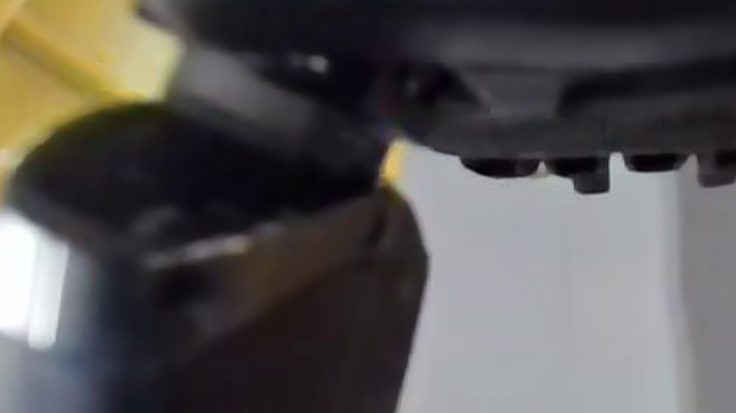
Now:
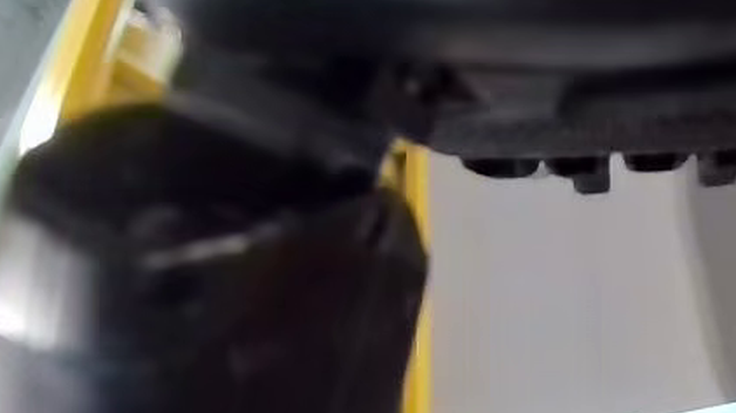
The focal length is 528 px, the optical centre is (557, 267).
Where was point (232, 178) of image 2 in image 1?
on the gripper
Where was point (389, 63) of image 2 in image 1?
on the gripper
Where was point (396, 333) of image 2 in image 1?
on the gripper
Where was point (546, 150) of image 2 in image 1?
on the gripper
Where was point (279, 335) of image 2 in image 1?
on the gripper
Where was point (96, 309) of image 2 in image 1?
on the gripper
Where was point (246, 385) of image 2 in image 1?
on the gripper
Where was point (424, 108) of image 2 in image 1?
on the gripper
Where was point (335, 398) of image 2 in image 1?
on the gripper
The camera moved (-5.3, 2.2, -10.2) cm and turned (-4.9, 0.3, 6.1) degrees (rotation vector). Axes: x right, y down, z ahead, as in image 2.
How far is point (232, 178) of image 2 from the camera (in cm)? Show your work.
Same point in image 1: it moves with the camera, so can't triangulate
Estimated depth ≈ 4.9 cm
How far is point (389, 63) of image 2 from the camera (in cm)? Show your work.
Same point in image 1: it moves with the camera, so can't triangulate
Estimated depth ≈ 5.5 cm
